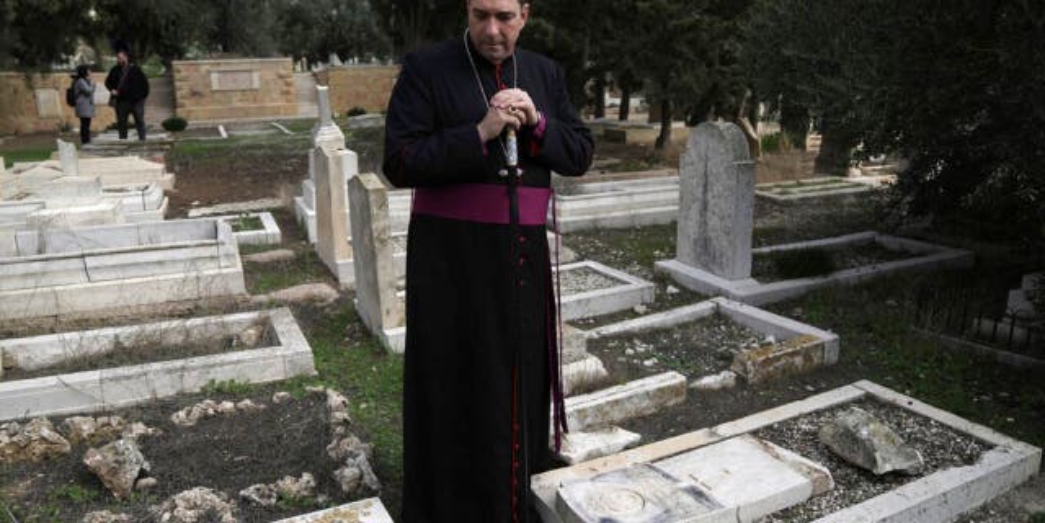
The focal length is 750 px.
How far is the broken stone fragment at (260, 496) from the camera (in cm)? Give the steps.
Opposite edges: (239, 494), (277, 494)
Real span ≈ 17.7 cm
Apparent span = 277 − 239 = 38 px
Distance from the camera = focal length × real span ÷ apparent span = 750 × 17.7 ÷ 38 = 349.3 cm
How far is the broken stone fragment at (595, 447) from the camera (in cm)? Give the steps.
Opposite edges: (559, 455), (639, 433)
Real span ≈ 39.4 cm
Apparent span = √((639 − 559)² + (455 − 433)²) = 83 px
Distance from the camera = focal length × real span ÷ apparent span = 750 × 39.4 ÷ 83 = 356.0 cm
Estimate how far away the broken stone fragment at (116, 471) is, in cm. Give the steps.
Opposite edges: (87, 450), (130, 494)
Real span ≈ 29.1 cm
Apparent span = √((130 − 87)² + (494 − 450)²) = 62 px
Distance from the camera = focal length × real span ÷ apparent span = 750 × 29.1 ÷ 62 = 352.0 cm
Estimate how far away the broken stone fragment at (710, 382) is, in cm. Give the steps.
Opposite edges: (689, 386), (737, 377)
Real span ≈ 32.7 cm
Apparent span = √((737 − 689)² + (386 − 377)²) = 49 px
Distance from the camera = focal length × real span ÷ apparent span = 750 × 32.7 ÷ 49 = 500.5 cm
